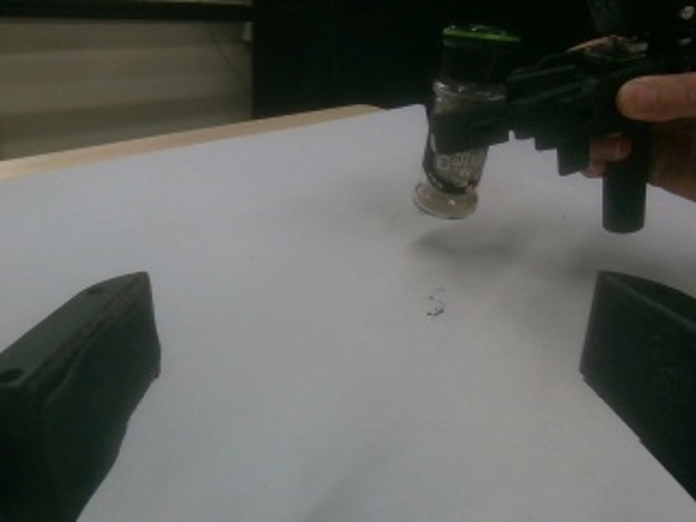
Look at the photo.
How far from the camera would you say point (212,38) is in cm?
Around 160.1 centimetres.
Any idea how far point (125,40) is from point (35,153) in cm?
Around 43.0 centimetres.
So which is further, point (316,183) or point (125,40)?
Point (125,40).
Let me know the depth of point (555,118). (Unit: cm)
Around 24.5 centimetres.
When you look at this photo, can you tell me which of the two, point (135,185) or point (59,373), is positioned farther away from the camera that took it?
Point (135,185).
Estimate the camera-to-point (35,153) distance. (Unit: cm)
Around 132.5 centimetres.
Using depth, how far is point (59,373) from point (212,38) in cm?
Around 178.2 centimetres.
